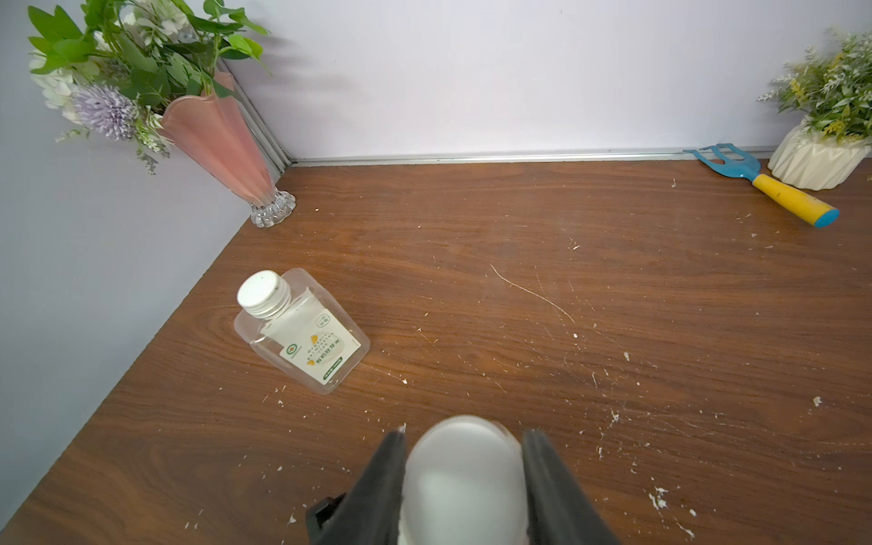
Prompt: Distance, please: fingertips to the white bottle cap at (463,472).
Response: 1.5 centimeters.

